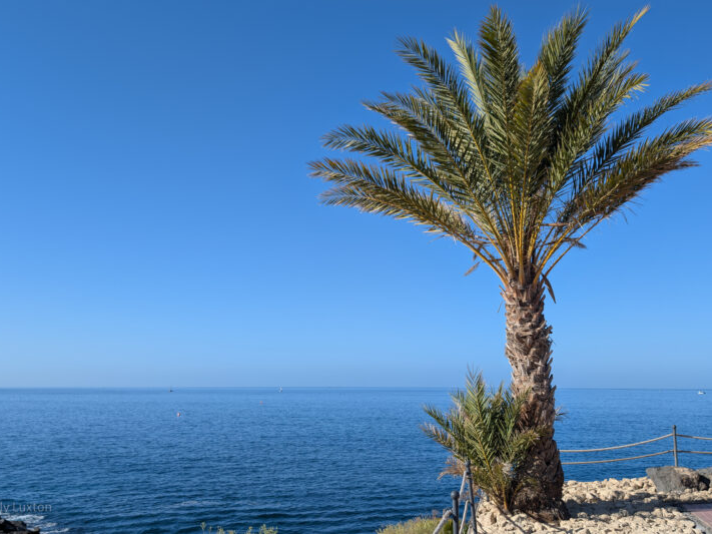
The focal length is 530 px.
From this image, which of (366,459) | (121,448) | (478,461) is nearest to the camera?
(478,461)

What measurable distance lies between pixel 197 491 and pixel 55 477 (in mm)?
9585

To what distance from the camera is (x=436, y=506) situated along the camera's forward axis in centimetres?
2150

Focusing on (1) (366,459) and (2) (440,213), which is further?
(1) (366,459)

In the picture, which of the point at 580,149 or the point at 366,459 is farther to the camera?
the point at 366,459

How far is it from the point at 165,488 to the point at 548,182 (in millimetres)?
23795

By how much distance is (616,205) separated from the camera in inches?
402

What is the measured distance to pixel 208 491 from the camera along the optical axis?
81.9 ft

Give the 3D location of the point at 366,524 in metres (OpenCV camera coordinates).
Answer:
(0.36, 9.34, 19.40)

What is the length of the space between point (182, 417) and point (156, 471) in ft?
171

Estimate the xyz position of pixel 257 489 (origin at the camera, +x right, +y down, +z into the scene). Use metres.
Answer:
(-4.69, 10.62, 25.44)

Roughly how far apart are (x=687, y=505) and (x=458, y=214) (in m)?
6.99

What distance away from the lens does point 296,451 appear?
38.7 m

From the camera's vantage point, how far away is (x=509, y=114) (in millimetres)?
9180

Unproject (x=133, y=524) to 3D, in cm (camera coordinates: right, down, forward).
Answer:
(-823, 952, 1962)

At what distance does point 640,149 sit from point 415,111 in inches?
156

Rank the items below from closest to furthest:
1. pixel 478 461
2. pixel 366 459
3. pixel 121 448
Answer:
pixel 478 461 < pixel 366 459 < pixel 121 448

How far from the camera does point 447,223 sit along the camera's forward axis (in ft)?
34.3

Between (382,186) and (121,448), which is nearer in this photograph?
(382,186)

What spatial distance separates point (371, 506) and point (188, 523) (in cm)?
725

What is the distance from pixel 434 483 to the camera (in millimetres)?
26701

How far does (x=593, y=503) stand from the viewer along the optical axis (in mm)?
10089

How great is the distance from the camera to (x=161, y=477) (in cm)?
2874
